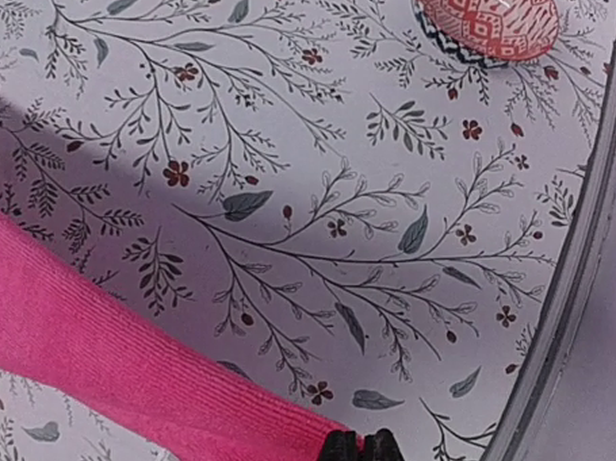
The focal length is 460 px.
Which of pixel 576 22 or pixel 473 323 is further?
pixel 576 22

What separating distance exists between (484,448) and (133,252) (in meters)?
0.258

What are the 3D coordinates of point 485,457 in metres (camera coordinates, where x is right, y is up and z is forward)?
(0.113, -0.152, 0.263)

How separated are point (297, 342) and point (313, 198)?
0.091 metres

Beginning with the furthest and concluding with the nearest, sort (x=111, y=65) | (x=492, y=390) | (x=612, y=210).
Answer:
(x=612, y=210) > (x=111, y=65) > (x=492, y=390)

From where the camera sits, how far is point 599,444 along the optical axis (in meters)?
0.230

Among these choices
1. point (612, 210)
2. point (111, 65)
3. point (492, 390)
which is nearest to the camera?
point (492, 390)

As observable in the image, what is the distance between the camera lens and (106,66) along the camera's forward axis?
0.992 ft

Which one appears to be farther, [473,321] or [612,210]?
[612,210]

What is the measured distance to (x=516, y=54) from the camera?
30.5 cm

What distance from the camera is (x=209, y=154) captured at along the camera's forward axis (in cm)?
29.4

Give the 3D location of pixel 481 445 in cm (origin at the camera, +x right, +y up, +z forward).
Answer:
(11.0, -14.3, 26.5)

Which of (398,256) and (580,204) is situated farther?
(580,204)

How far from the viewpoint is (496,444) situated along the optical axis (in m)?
0.266

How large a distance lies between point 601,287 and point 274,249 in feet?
0.858

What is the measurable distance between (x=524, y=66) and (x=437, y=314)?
215mm

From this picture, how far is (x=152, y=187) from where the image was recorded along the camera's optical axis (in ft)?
0.939

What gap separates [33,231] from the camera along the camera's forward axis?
0.273 m

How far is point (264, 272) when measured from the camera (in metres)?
0.280

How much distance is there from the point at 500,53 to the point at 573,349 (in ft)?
0.772

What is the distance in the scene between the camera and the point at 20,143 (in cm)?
28.5

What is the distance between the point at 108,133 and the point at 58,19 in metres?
0.122

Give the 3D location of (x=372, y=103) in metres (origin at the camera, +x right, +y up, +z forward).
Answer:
(0.045, 0.089, 0.311)
